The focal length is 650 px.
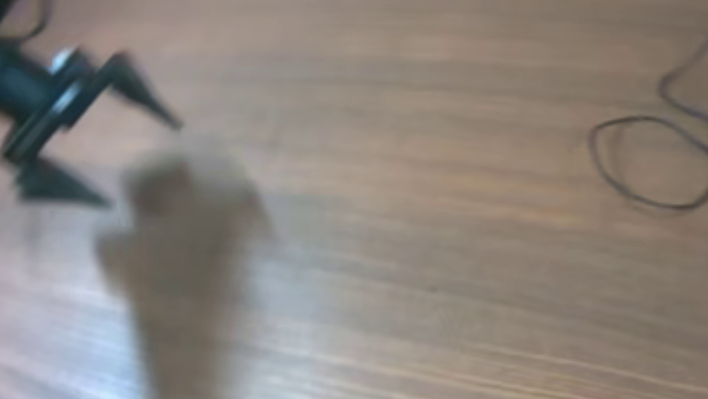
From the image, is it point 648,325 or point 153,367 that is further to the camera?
point 153,367

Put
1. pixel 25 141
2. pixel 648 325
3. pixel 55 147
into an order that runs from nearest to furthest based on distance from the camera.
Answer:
pixel 648 325
pixel 25 141
pixel 55 147

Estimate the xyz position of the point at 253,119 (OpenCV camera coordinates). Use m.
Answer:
(-0.102, -0.085, 0.702)

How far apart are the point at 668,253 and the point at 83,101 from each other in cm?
47.5

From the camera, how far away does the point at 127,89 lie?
1.802 feet

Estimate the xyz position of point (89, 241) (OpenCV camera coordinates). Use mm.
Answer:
(-243, 39, 637)

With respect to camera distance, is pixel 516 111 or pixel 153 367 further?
pixel 516 111

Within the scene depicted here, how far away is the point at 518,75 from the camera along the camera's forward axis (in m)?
0.655

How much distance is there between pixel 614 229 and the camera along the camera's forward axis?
1.670ft

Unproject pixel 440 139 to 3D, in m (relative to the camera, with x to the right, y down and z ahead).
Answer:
(0.084, -0.058, 0.620)

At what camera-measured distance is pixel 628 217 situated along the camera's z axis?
1.682 feet

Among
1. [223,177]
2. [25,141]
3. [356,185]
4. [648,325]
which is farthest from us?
[223,177]

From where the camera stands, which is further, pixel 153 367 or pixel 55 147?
pixel 55 147

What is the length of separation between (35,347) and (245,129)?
0.276 m

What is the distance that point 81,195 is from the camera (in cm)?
59.6

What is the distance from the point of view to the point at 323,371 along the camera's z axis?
490 millimetres

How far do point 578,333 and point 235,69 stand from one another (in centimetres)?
49.4

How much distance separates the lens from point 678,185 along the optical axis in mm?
522

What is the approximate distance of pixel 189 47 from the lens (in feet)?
2.685

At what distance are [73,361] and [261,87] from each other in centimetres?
33.7

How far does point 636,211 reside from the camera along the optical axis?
515 mm

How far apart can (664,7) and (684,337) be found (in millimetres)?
405

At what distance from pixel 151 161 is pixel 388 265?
0.293 metres
